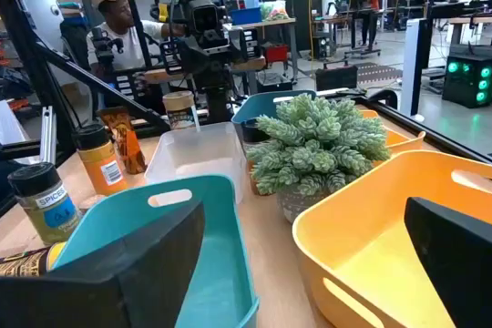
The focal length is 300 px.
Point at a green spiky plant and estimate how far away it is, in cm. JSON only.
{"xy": [323, 148], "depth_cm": 29.4}
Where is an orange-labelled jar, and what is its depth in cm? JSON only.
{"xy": [95, 146], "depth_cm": 42.5}
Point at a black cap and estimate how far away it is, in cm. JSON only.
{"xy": [35, 177], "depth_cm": 31.8}
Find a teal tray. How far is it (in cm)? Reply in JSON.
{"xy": [220, 304], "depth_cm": 26.1}
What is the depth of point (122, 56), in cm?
200.7
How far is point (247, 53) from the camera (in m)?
0.561
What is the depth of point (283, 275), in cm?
28.7
